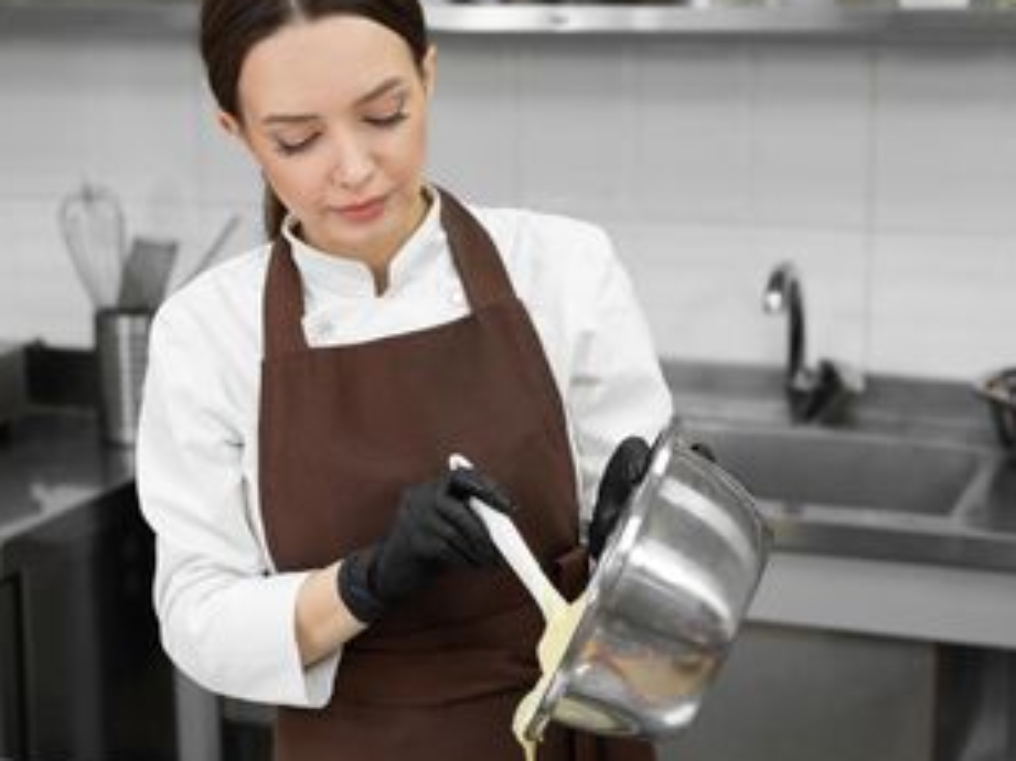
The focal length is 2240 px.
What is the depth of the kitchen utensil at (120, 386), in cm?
353.3
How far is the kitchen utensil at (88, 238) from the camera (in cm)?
374.8
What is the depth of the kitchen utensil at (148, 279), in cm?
357.7
